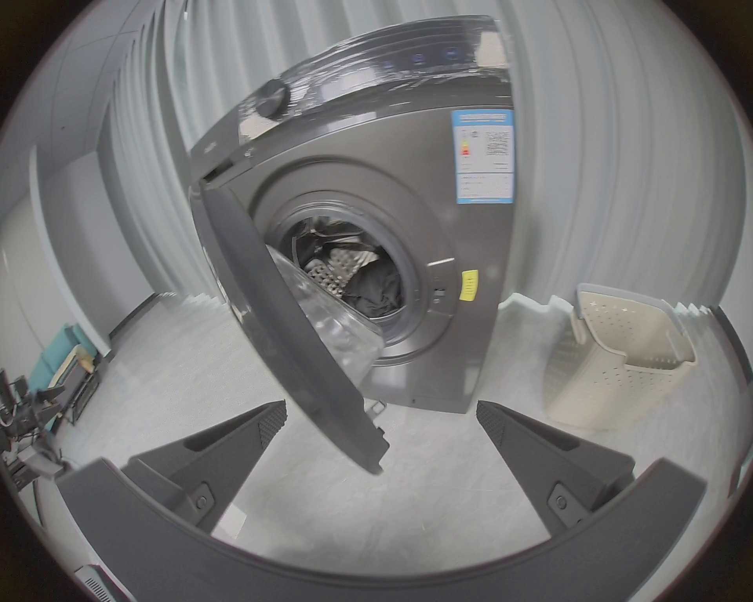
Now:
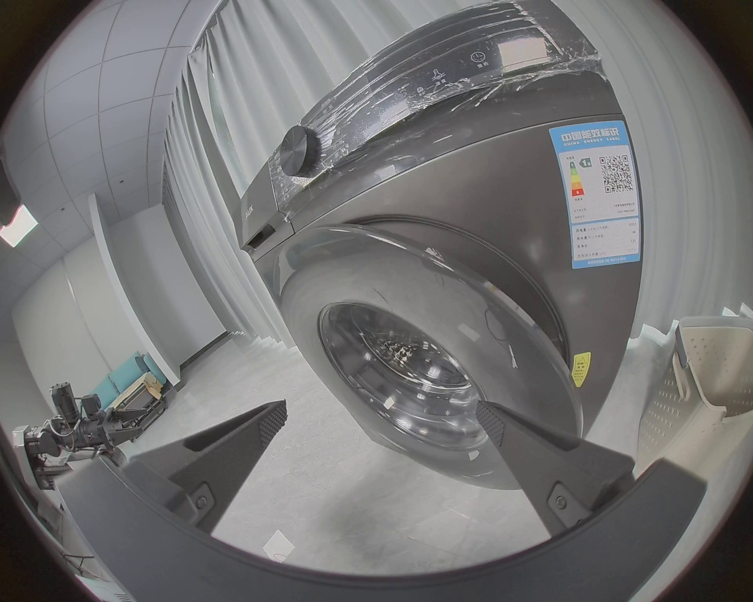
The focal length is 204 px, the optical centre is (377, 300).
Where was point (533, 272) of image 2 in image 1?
[429, 204]
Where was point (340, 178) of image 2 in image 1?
[301, 125]
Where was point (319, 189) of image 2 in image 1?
[282, 131]
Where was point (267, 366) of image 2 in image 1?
[200, 324]
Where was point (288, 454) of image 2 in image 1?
[227, 405]
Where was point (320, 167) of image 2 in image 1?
[288, 114]
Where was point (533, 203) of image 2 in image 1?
[432, 157]
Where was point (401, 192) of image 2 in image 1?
[344, 141]
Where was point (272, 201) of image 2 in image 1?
[237, 138]
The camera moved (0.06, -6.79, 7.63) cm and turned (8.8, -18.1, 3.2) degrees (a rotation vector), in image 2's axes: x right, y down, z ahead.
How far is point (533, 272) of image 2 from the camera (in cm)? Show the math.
Match in image 1: (429, 204)
Lens distortion: too large to triangulate
Depth ~ 14.9 cm
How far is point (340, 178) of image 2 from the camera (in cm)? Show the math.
Match in image 1: (301, 125)
Lens distortion: too large to triangulate
Depth ~ 19.1 cm
